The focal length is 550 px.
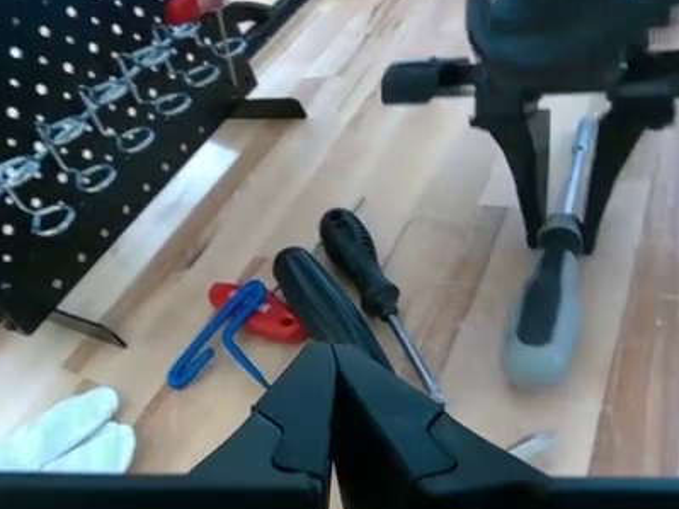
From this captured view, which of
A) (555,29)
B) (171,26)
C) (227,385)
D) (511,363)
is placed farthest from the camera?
(171,26)

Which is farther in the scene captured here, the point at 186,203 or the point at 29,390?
the point at 186,203

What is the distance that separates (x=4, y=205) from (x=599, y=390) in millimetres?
341

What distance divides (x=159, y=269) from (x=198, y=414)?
5.63 inches

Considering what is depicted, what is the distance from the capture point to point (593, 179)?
11.15 inches

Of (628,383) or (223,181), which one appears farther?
(223,181)

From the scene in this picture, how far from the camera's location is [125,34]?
384mm

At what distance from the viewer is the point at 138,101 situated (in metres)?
0.40

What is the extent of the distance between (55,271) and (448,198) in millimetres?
268

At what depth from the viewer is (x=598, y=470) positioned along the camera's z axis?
9.00 inches

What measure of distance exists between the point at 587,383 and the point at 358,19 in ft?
1.71

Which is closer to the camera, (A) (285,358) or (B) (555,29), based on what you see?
(B) (555,29)

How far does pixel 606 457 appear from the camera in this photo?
23.2 centimetres

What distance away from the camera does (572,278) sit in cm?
28.2

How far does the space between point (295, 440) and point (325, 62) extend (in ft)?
1.87

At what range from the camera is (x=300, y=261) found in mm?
329

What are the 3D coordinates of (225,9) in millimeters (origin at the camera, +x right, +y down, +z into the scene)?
(-96, -203, 457)

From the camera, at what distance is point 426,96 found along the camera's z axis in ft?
0.98

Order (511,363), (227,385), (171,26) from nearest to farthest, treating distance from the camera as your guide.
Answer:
1. (511,363)
2. (227,385)
3. (171,26)

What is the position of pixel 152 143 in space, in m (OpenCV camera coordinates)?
(-0.143, -0.084, 0.409)

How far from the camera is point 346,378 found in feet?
0.28

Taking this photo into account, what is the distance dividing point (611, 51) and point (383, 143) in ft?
0.79

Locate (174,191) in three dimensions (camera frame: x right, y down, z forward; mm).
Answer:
(-148, -56, 480)
